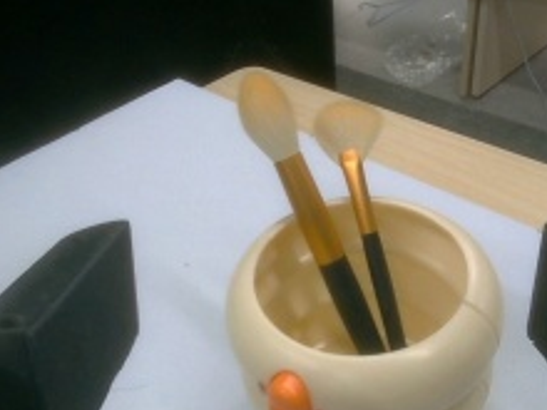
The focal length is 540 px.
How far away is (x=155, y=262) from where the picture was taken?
0.361 meters

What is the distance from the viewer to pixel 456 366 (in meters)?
0.170

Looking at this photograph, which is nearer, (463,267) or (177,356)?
(463,267)

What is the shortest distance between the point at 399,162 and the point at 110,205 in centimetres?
23.3

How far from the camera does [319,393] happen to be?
0.167m

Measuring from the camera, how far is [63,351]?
0.071m

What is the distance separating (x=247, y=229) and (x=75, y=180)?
0.166 meters

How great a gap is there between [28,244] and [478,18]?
1484 mm

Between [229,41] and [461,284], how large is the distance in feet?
3.365

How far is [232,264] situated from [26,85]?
0.626 metres

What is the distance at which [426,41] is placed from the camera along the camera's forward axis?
6.609 ft

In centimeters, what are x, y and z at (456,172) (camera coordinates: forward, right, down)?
(42.7, 14.5, -2.6)

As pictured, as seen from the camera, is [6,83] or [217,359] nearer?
[217,359]

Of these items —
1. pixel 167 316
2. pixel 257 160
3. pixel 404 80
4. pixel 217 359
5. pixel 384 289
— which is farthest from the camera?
pixel 404 80

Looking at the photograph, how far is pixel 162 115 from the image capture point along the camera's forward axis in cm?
51.3

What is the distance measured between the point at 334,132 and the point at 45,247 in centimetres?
25.7

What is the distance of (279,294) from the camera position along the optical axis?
22.8cm

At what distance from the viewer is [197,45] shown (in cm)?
106.9

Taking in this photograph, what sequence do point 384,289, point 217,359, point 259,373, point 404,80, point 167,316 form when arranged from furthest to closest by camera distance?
point 404,80 > point 167,316 > point 217,359 > point 384,289 > point 259,373

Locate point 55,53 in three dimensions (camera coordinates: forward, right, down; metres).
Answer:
(0.841, -0.335, -0.234)

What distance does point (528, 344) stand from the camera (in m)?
0.274

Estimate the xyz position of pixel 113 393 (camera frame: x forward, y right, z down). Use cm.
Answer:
(28.5, -8.5, 10.0)
